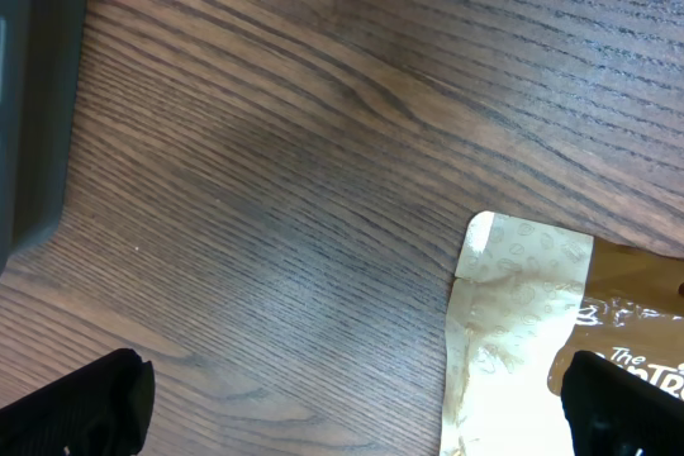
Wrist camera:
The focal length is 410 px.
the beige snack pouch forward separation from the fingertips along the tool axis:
6.1 centimeters.
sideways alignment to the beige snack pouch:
8.4 centimeters to the right.
